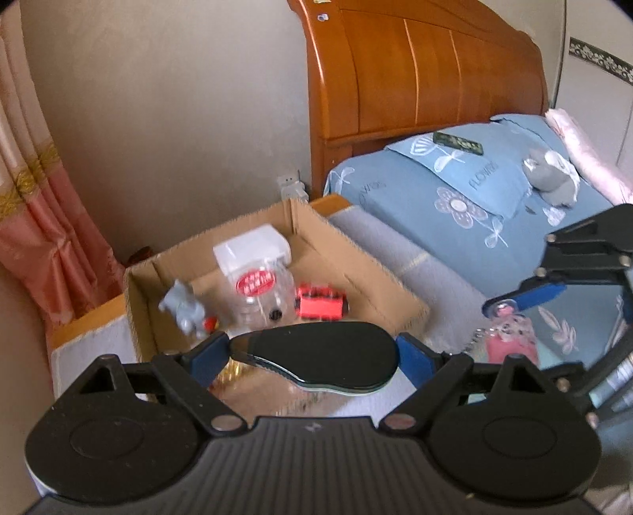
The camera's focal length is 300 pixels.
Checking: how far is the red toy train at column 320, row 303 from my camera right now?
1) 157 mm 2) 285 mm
2
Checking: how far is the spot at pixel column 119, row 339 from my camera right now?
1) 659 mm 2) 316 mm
2
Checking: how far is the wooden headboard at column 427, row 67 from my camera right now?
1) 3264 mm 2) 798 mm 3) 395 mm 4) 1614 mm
2
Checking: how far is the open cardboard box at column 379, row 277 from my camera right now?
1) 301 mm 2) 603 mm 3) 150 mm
1
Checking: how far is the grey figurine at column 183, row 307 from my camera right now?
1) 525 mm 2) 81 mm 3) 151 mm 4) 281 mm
4
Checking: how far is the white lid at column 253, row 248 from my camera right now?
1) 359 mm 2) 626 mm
1
